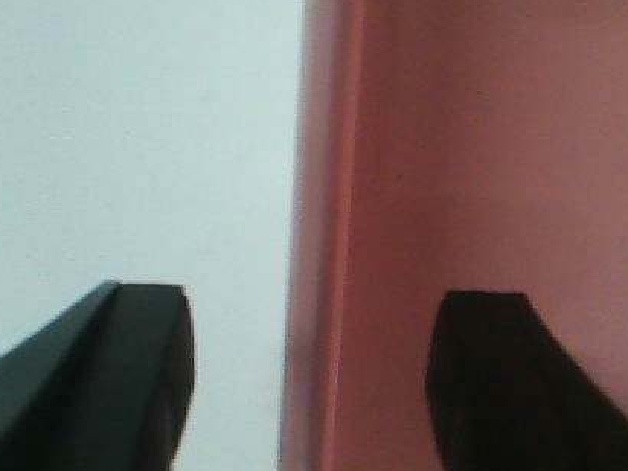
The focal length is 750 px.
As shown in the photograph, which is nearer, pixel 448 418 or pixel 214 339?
pixel 448 418

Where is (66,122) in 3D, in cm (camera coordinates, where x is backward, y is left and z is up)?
(-22.5, 7.5, 3.4)

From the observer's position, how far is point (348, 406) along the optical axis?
0.763 ft

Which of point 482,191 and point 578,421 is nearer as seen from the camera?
point 578,421

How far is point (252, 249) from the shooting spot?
228 mm

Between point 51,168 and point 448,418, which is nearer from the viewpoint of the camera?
point 448,418

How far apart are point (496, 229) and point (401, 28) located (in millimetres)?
62

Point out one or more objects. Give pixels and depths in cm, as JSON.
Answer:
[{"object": "pink box", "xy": [561, 75], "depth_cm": 20.4}]

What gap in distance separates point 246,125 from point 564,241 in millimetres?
96

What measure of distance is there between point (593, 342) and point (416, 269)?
2.11 inches

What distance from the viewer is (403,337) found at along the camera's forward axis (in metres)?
0.23

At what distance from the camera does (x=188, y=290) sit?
231mm

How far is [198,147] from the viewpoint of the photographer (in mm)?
221

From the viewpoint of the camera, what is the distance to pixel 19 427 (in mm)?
75

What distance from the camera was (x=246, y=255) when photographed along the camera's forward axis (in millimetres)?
229

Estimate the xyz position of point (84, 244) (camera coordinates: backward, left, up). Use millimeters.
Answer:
(-232, 71, -3)

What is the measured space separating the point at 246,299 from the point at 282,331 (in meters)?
0.01

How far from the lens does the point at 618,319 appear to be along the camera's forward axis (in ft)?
0.71
